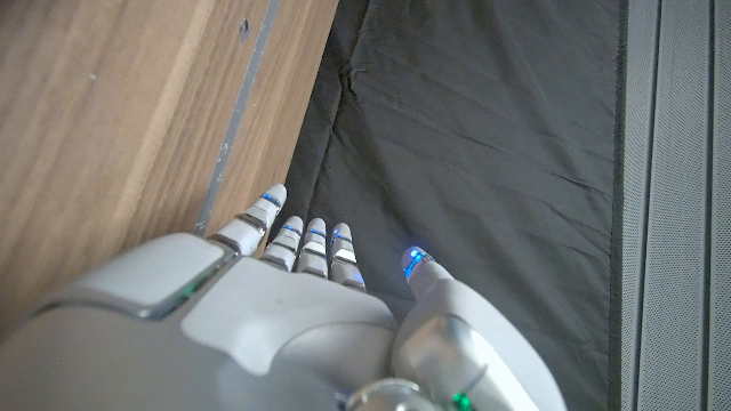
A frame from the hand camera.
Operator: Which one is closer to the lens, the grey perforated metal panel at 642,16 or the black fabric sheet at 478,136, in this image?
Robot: the black fabric sheet
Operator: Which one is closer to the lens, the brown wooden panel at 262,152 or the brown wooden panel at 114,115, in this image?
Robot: the brown wooden panel at 114,115
